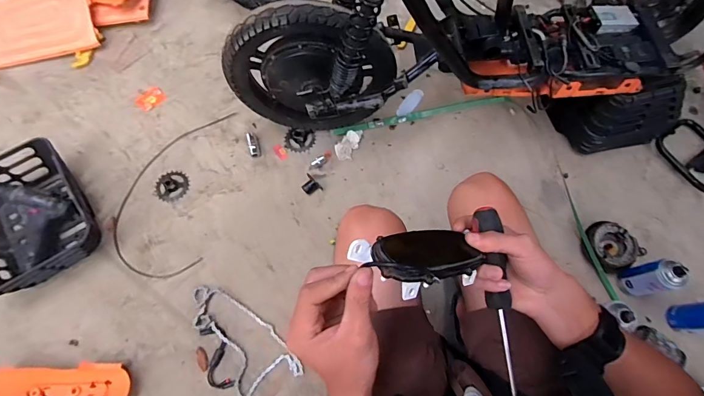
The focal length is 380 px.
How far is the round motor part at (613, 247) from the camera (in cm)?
94.5
